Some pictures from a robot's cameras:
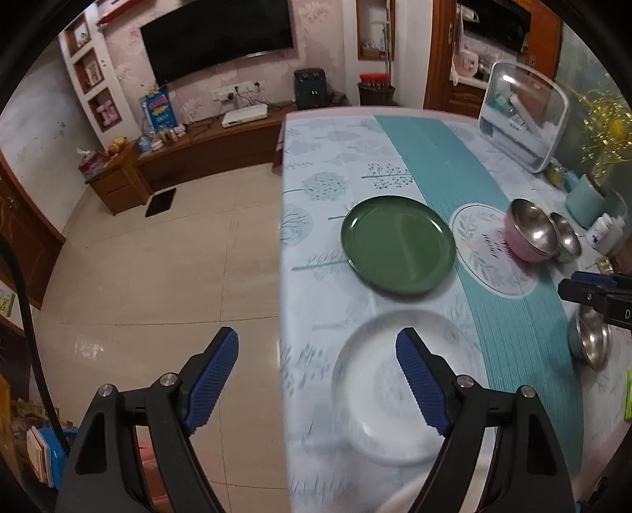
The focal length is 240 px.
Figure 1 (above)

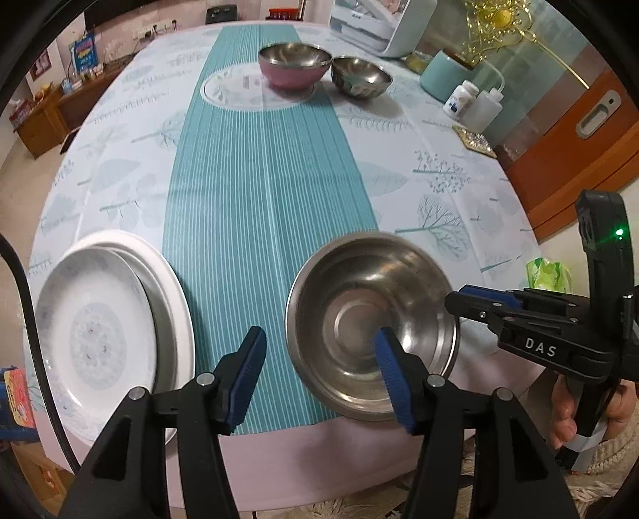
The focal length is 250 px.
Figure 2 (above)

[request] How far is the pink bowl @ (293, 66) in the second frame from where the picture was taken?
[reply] around 10.3 inches
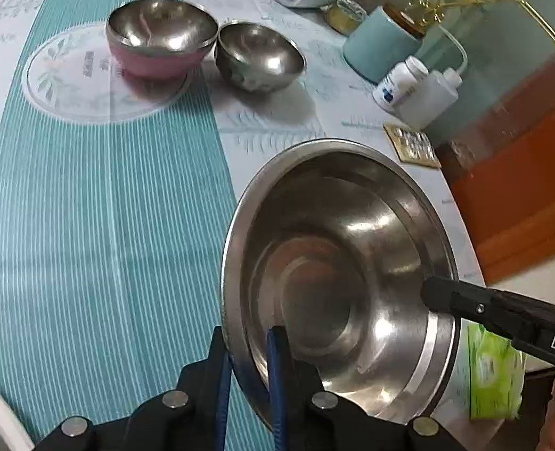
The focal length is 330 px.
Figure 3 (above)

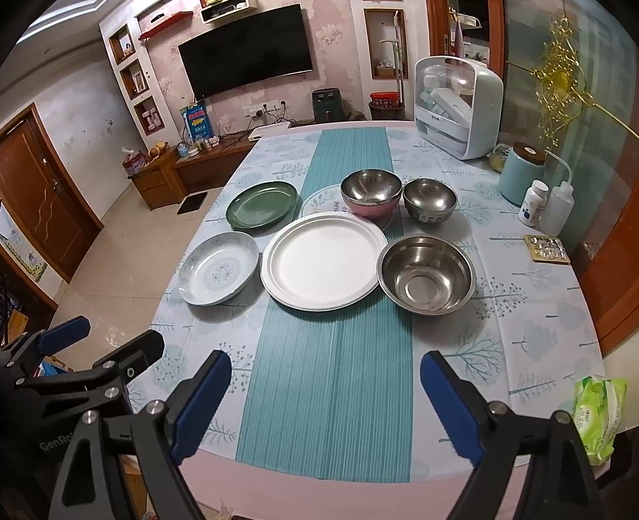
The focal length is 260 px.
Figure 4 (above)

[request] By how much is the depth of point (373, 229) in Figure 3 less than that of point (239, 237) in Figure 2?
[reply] 1.4 inches
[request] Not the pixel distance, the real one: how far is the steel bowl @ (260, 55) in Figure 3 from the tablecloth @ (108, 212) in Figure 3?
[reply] around 10.2 inches
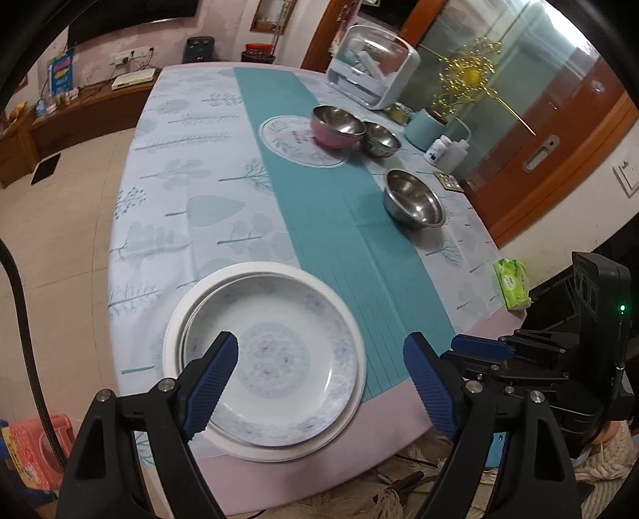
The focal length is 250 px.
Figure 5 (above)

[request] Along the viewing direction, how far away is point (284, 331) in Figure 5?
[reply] around 10.5 inches
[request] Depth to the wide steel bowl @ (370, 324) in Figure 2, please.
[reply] around 8.7 inches
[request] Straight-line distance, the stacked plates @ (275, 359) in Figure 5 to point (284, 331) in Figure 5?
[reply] around 1.4 inches
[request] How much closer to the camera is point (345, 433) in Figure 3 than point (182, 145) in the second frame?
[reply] 7.3 inches
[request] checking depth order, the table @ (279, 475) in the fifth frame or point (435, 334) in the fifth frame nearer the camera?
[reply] the table @ (279, 475) in the fifth frame
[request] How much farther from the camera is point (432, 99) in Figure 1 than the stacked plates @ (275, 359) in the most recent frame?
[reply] 35.1 inches
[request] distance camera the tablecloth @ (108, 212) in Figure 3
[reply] around 9.4 inches
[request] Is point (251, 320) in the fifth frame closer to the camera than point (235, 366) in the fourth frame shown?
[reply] yes
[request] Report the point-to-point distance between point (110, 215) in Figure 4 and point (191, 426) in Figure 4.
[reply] around 145.6 inches
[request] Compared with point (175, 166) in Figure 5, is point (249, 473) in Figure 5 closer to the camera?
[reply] yes
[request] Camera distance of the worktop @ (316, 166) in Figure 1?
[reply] around 18.0 inches
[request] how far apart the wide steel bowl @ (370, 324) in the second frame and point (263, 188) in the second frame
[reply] around 6.9 inches
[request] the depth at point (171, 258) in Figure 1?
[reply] around 51.5 inches
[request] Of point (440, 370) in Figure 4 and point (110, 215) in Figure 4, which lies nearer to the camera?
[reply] point (440, 370) in Figure 4
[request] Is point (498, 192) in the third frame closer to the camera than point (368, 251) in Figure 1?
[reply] no
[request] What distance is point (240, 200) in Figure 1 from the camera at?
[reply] around 59.6 inches
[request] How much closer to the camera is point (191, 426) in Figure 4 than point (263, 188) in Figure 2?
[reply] 7.1 inches
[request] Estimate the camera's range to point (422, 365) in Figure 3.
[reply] around 6.3 inches
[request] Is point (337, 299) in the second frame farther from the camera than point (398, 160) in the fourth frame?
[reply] no
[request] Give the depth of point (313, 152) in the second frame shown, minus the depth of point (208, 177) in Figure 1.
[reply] -55.5 inches
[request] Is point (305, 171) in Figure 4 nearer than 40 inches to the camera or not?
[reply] yes
